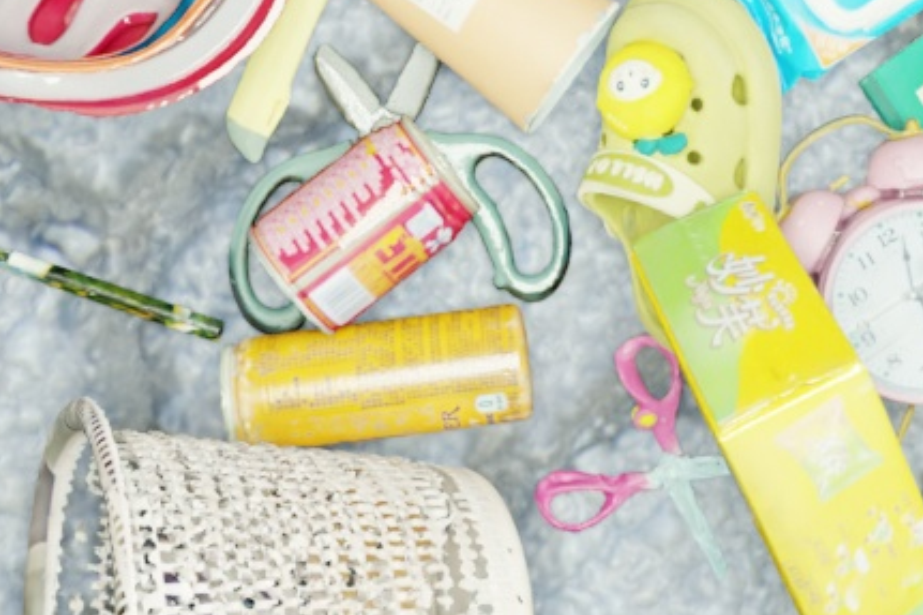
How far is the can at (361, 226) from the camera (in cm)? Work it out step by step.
Edges: (285, 292), (448, 162)
True span ≈ 10.0 cm
Span in the image = √((448 − 285)² + (292 − 162)²) = 208 px
Focal length ≈ 1970 px
Distance from the camera = focal length × true span / span in the image = 1970 × 10.0 / 208 = 94.7 cm
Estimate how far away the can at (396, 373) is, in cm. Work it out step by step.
Edges: (222, 401), (528, 359)
True span ≈ 15.1 cm
Span in the image = √((528 − 222)² + (401 − 359)²) = 309 px
Distance from the camera = focal length × true span / span in the image = 1970 × 15.1 / 309 = 96.3 cm
